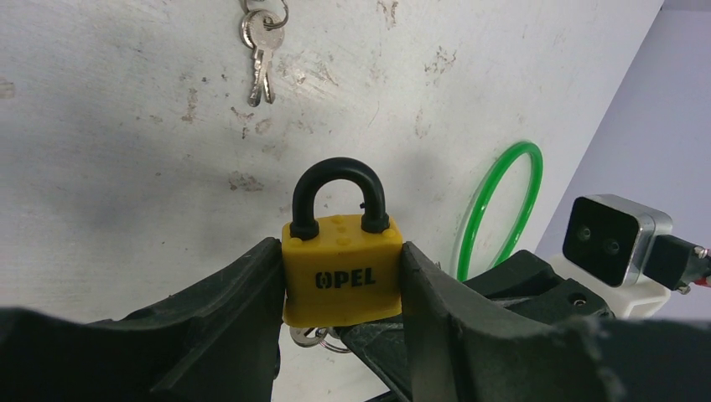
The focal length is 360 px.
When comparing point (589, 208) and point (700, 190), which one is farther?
point (700, 190)

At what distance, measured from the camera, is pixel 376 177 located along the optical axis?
0.427 ft

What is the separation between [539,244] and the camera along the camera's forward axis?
716 mm

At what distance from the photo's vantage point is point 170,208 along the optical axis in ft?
0.576

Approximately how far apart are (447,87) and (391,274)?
206 millimetres

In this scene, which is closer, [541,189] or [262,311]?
[262,311]

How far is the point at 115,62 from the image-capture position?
0.137 metres

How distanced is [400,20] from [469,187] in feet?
0.690

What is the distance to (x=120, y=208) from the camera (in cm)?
16.0

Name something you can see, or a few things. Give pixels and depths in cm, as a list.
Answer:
- padlock [339, 280]: 13.0 cm

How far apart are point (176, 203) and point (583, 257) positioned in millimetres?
225

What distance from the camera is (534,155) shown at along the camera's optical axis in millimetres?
459

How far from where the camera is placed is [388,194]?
293 mm

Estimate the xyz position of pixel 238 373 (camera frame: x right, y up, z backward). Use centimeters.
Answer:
(-2.7, -4.0, -8.5)

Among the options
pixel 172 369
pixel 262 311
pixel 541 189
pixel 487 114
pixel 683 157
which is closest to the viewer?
pixel 172 369

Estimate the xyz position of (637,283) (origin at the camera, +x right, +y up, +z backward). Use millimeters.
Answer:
(150, -41, -189)

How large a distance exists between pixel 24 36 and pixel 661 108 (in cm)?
83.7

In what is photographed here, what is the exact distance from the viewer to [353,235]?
0.132 m
